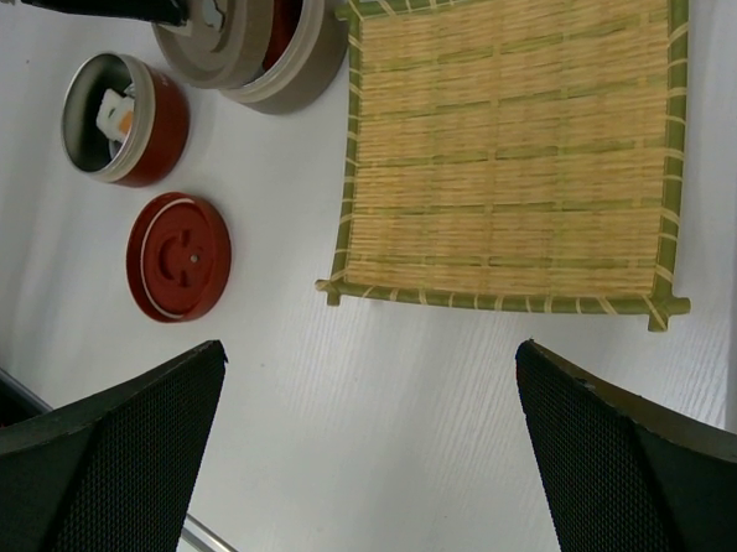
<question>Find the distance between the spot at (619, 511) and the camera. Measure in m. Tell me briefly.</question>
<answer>Roughly 0.087 m.</answer>
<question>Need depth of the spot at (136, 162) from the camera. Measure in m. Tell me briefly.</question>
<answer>0.427 m or so.</answer>
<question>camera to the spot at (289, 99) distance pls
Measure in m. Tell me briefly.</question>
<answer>Close to 0.368 m.</answer>
